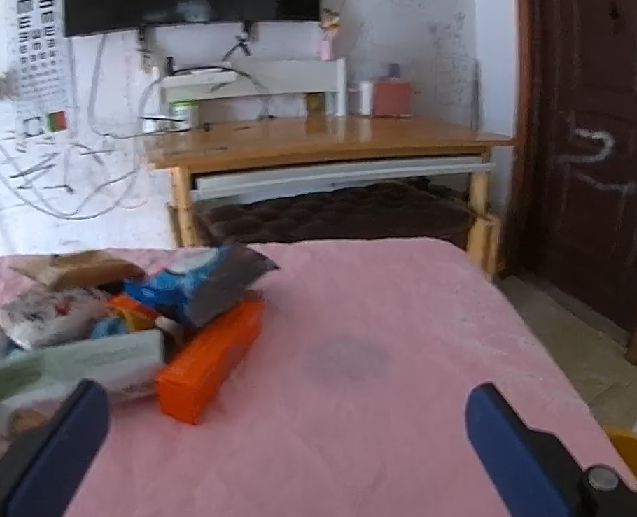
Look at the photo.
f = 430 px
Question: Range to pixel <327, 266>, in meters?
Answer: Roughly 0.376 meters.

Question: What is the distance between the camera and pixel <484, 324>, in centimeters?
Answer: Estimated at 29.0 centimeters.

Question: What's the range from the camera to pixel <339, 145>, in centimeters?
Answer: I'd estimate 115.2 centimeters.

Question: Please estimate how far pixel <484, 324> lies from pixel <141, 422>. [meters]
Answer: About 0.233 meters apart.

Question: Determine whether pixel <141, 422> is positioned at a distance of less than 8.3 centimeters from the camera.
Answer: No.

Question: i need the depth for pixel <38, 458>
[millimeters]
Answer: 64 millimeters, roughly.

